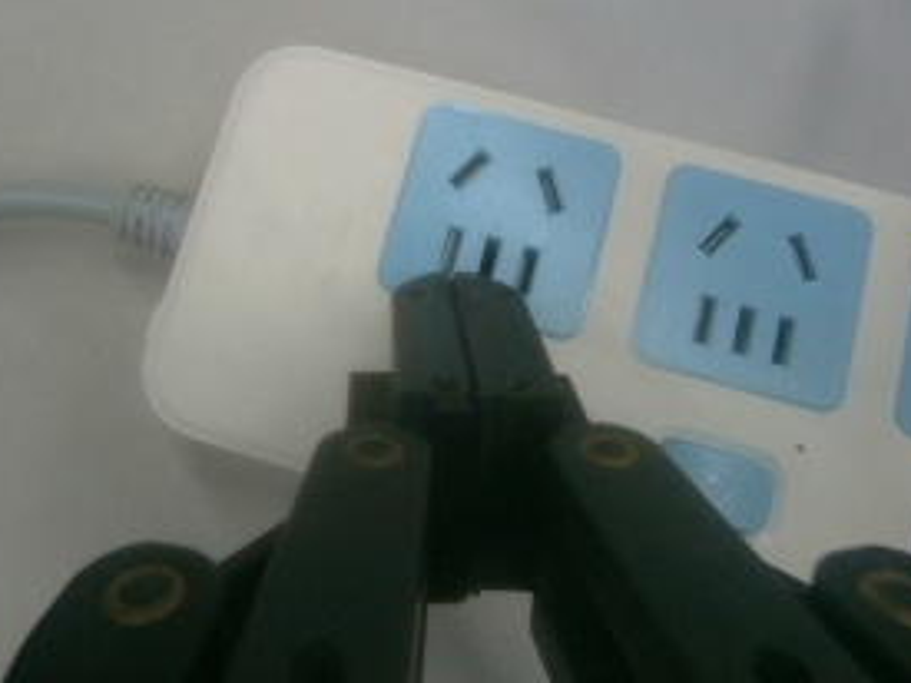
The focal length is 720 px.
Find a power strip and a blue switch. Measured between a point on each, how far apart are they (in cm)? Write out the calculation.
Power strip: pixel (829, 329), depth: about 11.4 cm
Blue switch: pixel (730, 475), depth: about 11.0 cm
Difference across the image: about 2.9 cm
Depth difference = 11.4 - 11.0 = 0.4 cm
Straight-line distance = sqrt(difference across the image^2 + depth difference^2) = sqrt(2.9^2 + 0.4^2) = 2.9 cm
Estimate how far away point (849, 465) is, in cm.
11.1
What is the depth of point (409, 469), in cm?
6.8
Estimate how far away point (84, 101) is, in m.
0.16
